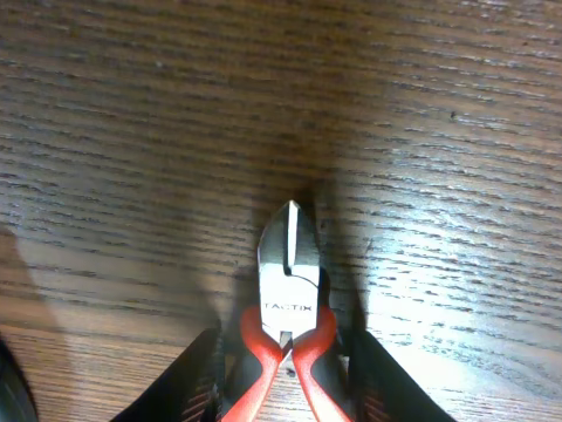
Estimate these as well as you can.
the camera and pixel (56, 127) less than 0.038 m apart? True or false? False
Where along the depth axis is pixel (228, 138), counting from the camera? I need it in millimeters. 74 mm
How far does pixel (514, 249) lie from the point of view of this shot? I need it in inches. 3 in
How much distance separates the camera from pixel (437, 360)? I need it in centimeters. 10 cm
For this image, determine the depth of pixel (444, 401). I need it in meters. 0.11 m
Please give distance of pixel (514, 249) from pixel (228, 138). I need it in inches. 3 in
